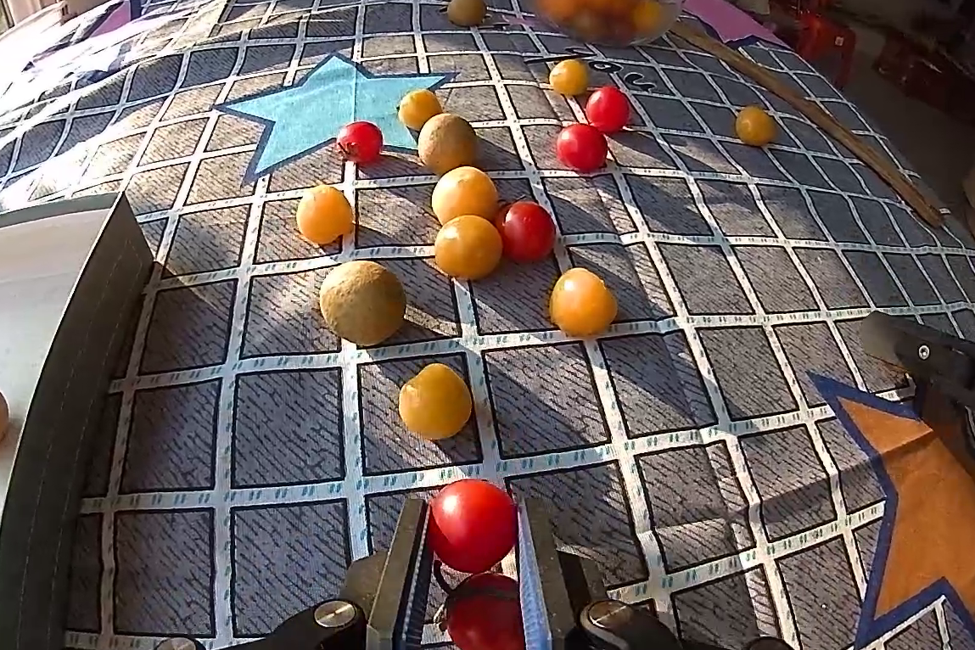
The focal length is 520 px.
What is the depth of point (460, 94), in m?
0.249
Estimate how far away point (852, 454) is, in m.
0.154
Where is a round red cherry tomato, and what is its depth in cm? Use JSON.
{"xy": [471, 533], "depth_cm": 10.3}
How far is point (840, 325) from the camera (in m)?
0.188
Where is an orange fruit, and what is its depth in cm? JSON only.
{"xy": [467, 249], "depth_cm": 17.0}
